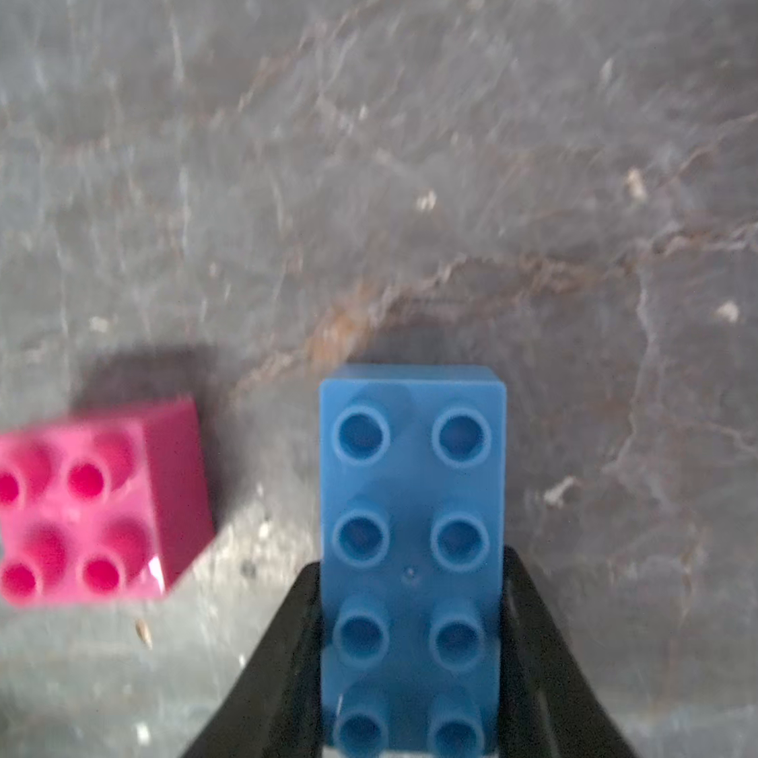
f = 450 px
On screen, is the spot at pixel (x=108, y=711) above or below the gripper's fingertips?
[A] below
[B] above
A
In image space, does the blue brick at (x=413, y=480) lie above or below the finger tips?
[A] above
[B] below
A
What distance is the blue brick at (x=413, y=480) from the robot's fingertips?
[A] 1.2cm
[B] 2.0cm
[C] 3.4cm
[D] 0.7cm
C
